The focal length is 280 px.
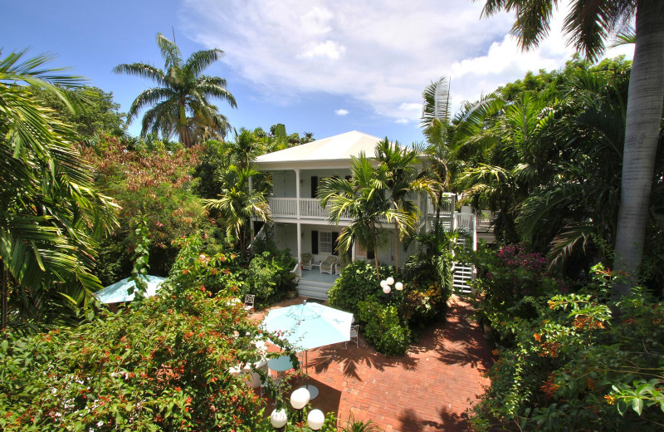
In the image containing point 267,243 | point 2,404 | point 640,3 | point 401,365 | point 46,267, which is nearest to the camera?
point 2,404

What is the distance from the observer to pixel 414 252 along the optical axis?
1348 cm

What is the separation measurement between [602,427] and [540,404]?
6.46 ft

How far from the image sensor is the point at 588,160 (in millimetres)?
6070

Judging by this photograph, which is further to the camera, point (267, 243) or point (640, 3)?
point (267, 243)

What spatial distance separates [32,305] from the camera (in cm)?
404

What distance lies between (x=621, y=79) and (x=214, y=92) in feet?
67.0

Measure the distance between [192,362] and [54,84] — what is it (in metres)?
3.96

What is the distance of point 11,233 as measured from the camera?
3.23 meters

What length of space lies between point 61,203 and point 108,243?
28.3 ft

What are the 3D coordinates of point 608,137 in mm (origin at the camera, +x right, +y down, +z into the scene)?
(5652, -1602, 5773)

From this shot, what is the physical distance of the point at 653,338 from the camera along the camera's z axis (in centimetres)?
295

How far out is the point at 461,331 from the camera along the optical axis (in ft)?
32.6

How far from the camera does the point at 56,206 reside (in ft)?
13.1

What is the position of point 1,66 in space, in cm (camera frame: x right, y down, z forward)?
(-385, -173, 329)

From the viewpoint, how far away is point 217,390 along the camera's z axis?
3006 millimetres

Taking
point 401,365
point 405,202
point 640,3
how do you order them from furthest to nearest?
point 405,202
point 401,365
point 640,3

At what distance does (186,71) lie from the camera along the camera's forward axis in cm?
1848

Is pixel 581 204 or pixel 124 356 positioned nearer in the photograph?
pixel 124 356

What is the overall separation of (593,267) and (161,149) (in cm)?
1483

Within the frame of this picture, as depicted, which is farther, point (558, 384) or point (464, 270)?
point (464, 270)

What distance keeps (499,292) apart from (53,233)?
29.2ft

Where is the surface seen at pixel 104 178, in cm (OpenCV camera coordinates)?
(-817, -136, 1017)
